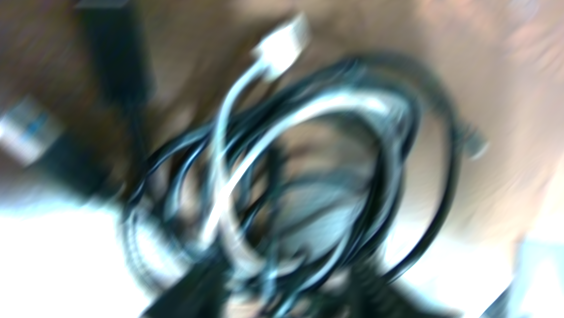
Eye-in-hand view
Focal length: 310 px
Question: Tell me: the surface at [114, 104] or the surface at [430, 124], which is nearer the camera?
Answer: The surface at [114, 104].

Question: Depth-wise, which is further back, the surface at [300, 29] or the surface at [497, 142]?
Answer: The surface at [497, 142].

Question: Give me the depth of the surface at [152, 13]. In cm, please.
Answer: Approx. 10.5 centimetres.

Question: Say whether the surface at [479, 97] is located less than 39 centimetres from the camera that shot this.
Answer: Yes.

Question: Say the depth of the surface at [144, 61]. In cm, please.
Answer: Approx. 10.0 centimetres.

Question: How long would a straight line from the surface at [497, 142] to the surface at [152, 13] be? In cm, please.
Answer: Approx. 40.9 centimetres.

